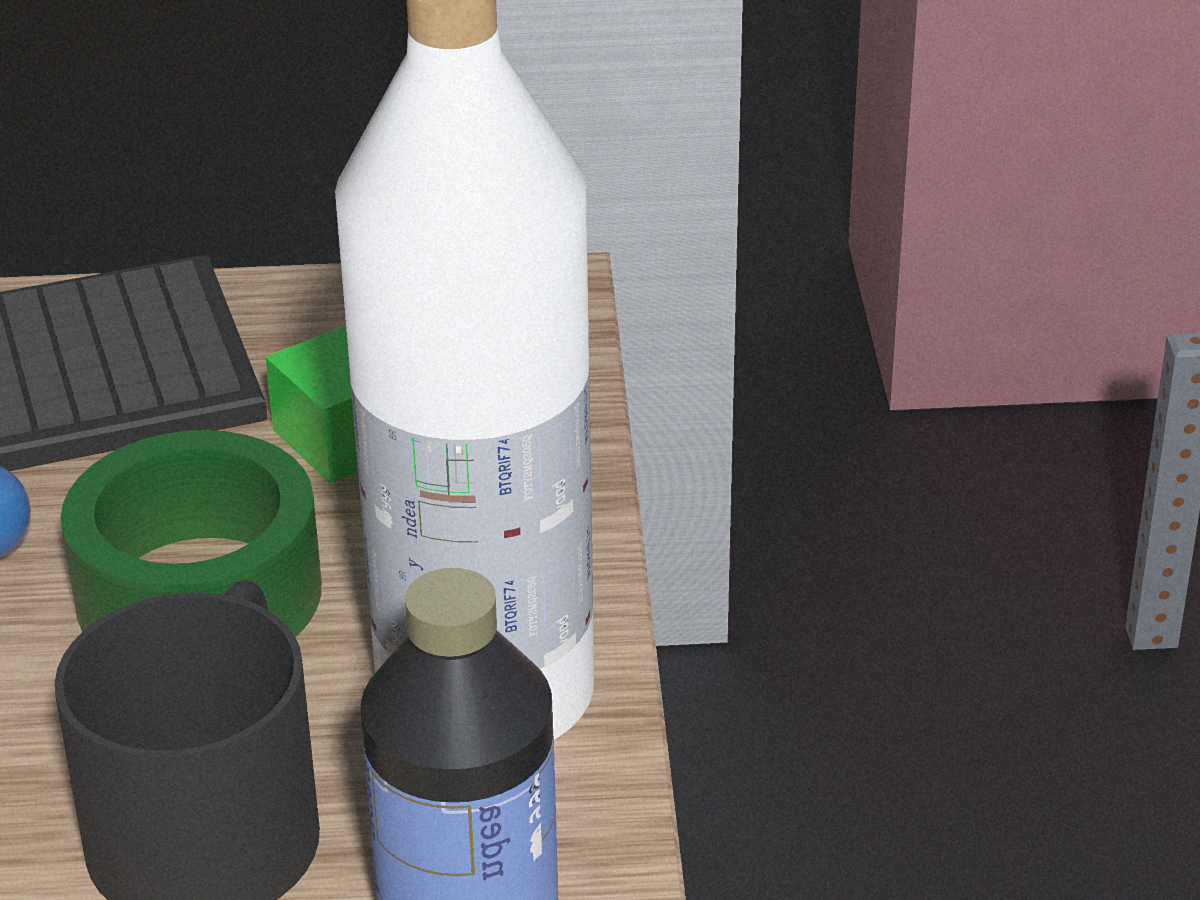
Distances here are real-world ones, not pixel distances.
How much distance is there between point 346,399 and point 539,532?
0.682 ft

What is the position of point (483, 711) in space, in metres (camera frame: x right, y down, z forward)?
(-0.039, 0.086, 0.880)

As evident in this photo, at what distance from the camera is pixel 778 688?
2391mm

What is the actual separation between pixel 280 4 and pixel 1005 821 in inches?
66.17

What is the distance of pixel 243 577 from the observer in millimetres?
1058

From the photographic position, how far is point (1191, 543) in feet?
7.71

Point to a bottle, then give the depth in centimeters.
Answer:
[472,346], 92.1 centimeters

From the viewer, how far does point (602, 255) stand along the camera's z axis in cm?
132.7

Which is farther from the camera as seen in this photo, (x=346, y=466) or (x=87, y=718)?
(x=346, y=466)

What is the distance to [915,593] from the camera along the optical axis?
8.184 feet

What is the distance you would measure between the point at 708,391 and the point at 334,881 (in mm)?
1309

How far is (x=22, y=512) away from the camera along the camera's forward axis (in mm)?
1124

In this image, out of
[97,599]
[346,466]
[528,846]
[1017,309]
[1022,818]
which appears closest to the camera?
[528,846]

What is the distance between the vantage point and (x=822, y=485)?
2.63 meters

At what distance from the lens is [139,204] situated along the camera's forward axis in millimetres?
3066

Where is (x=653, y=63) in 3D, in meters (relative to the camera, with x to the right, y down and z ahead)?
(0.042, -0.301, 2.072)

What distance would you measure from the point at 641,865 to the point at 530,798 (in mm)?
103

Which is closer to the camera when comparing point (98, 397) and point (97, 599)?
point (97, 599)
